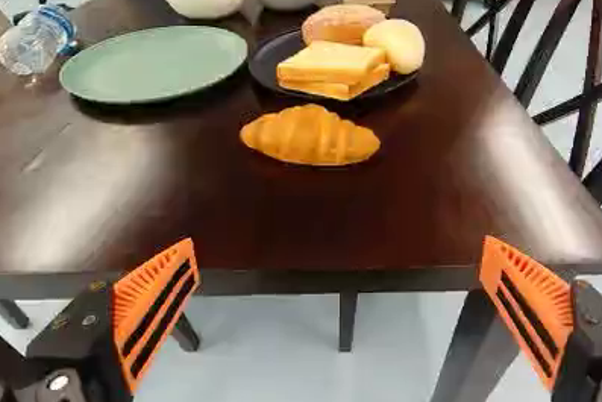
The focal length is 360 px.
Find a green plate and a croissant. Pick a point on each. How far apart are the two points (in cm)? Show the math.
Green plate: pixel (153, 64), depth ~ 52.9 cm
Croissant: pixel (302, 135), depth ~ 35.1 cm
Gap across the image ~ 26.5 cm
Depth gap = 52.9 - 35.1 = 17.8 cm
Distance = sqrt(gap across the image**2 + depth gap**2) = sqrt(26.5**2 + 17.8**2) = 31.9 cm
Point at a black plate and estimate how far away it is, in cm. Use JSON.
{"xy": [282, 47], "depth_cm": 58.0}
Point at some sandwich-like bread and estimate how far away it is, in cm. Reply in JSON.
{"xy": [343, 25], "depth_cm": 55.1}
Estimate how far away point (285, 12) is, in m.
0.74
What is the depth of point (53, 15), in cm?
56.2
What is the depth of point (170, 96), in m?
0.45
